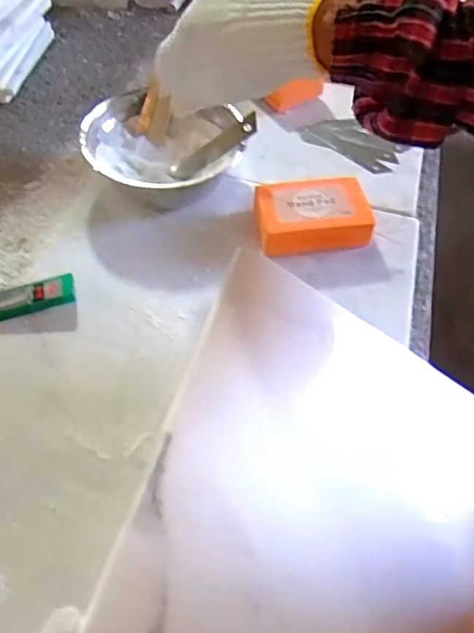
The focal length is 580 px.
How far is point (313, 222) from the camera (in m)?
0.48
